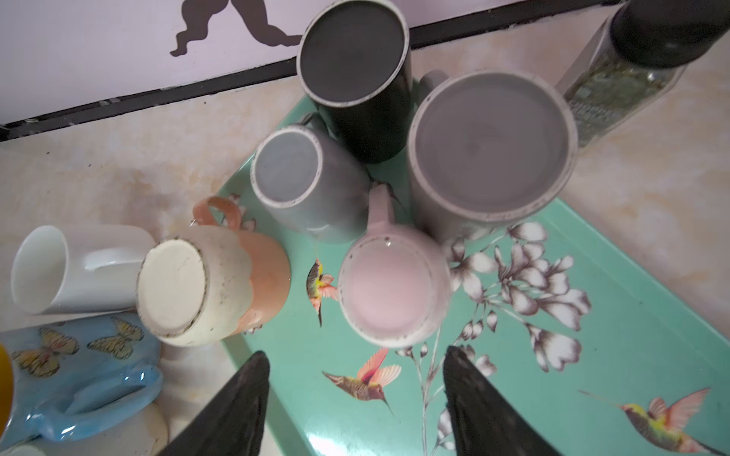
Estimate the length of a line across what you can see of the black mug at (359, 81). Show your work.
Actual size ≈ 7.5 cm
Endpoints: (301, 85), (411, 78)
Apparent size = √((411 - 301)² + (85 - 78)²) = 110 px
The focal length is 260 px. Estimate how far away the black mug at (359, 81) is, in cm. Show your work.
Distance = focal length × actual size / apparent size = 260 × 7.5 / 110 = 17.7 cm
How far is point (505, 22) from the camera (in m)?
0.256
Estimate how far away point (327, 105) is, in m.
0.171
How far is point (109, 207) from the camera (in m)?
0.355
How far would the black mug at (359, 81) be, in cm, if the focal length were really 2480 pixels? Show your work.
Distance = focal length × actual size / apparent size = 2480 × 7.5 / 110 = 169.1 cm
